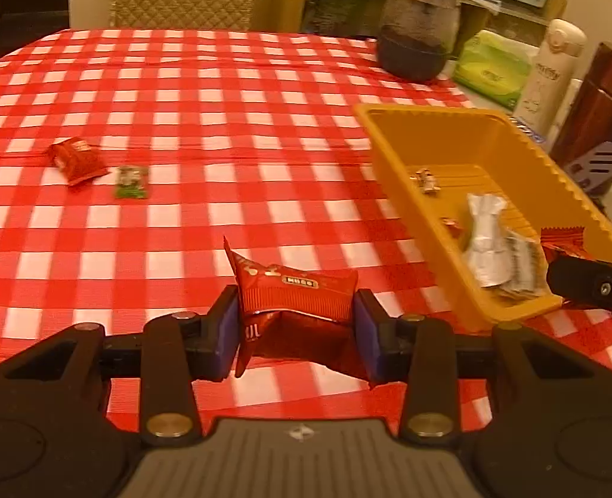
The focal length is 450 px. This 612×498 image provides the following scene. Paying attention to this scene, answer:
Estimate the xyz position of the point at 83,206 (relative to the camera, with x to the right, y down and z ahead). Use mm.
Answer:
(-198, -33, 362)

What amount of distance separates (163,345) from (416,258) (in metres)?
0.33

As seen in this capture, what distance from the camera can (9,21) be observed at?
2327mm

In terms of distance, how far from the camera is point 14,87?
1.553ft

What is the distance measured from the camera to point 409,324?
10.5cm

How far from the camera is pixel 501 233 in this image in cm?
39.9

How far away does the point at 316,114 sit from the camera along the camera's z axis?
538mm

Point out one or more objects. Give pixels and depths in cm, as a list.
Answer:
- small green packet [131,181]: 37.9 cm
- basket [431,122]: 46.7 cm
- red snack packet [291,295]: 14.4 cm

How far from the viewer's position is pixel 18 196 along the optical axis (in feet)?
1.16

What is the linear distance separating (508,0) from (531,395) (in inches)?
61.23

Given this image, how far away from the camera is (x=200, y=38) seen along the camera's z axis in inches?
25.75

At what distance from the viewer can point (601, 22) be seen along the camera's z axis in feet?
3.31

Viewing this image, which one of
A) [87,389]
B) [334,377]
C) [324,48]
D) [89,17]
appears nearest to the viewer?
[87,389]

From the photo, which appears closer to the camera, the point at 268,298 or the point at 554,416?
the point at 554,416

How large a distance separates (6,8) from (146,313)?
3.36 m

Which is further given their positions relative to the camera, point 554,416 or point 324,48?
point 324,48

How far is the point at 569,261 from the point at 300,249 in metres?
0.24

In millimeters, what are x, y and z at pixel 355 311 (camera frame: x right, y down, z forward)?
(15, 20, 136)
